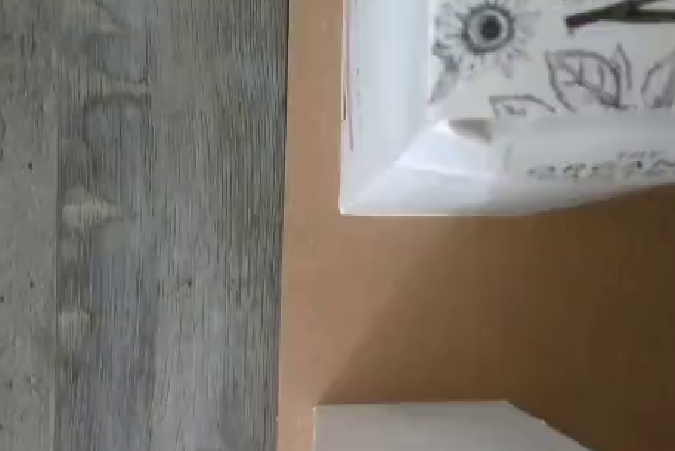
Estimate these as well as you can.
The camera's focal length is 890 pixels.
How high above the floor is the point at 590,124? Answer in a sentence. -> It's 258 mm up.
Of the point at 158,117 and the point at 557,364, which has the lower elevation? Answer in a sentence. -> The point at 158,117 is lower.
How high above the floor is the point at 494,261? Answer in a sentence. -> Its height is 75 mm.
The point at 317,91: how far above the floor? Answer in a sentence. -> Its height is 72 mm.
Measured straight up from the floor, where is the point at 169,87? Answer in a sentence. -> Its height is 0 mm.
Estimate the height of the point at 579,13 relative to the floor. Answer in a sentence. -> Its height is 260 mm.
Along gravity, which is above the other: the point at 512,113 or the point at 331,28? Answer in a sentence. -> The point at 512,113 is higher.
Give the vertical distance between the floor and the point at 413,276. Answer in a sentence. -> Its height is 74 mm.
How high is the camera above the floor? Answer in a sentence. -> It's 375 mm up.
